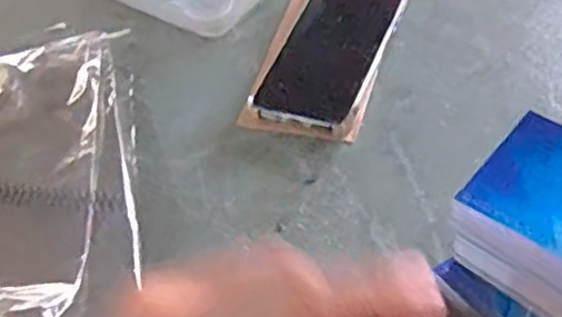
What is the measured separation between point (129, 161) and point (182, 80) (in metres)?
0.089

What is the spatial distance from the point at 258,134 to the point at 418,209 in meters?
0.134

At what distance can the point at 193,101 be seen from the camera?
578mm

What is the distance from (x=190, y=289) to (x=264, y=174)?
0.304 metres

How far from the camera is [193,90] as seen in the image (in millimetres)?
589

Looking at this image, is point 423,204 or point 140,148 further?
point 140,148

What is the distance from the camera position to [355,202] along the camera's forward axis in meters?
0.502

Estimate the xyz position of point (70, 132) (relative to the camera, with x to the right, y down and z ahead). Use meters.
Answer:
(-0.159, -0.019, 0.571)

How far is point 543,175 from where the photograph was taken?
0.398 m

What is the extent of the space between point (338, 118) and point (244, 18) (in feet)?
0.494

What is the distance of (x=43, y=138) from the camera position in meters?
0.570

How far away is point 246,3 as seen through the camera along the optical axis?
63.4 cm

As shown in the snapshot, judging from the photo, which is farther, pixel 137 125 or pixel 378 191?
pixel 137 125

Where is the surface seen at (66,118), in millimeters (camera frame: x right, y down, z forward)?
(-165, -30, 581)

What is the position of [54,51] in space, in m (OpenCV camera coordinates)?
(-0.188, -0.088, 0.632)

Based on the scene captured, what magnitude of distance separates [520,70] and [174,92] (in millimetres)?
269

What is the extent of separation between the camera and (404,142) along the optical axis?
528mm

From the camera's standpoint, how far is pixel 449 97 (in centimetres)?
55.6

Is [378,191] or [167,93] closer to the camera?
[378,191]

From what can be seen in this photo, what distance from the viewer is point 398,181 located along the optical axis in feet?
1.659

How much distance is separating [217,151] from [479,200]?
0.713 ft
